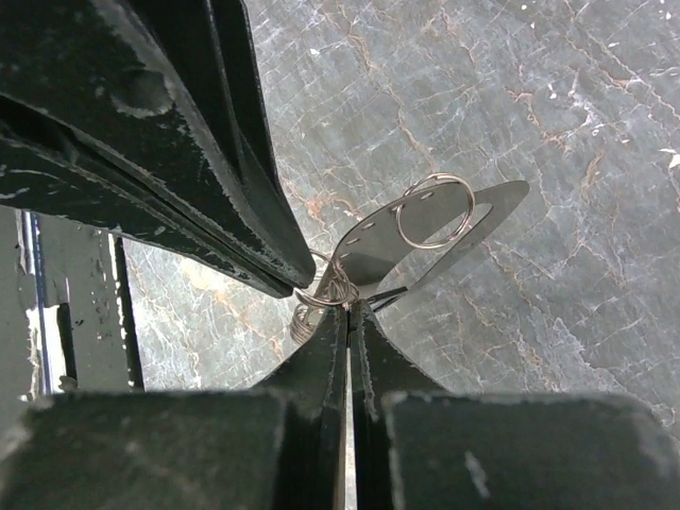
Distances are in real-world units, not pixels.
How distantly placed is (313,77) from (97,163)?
0.802 feet

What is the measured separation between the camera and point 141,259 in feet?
1.003

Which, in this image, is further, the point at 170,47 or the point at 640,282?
the point at 640,282

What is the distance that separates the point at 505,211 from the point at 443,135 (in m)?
0.059

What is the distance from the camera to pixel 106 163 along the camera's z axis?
0.077m

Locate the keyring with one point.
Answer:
(471,206)

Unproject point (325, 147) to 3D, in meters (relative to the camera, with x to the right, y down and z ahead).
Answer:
(-0.009, -0.067, 0.286)

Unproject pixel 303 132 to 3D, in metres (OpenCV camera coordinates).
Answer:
(-0.023, -0.078, 0.292)

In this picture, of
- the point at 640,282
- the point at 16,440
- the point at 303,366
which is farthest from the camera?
the point at 640,282

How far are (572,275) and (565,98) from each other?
0.332 feet

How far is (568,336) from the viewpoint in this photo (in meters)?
0.232

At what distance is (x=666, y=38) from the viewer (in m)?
0.246

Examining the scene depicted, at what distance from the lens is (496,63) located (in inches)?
10.56

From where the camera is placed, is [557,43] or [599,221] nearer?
[599,221]

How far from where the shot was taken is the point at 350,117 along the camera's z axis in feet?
0.937

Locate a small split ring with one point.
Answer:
(435, 209)

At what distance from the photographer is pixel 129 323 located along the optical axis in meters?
0.301

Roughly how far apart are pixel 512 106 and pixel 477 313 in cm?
12.1

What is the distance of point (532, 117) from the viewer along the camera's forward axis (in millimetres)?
257
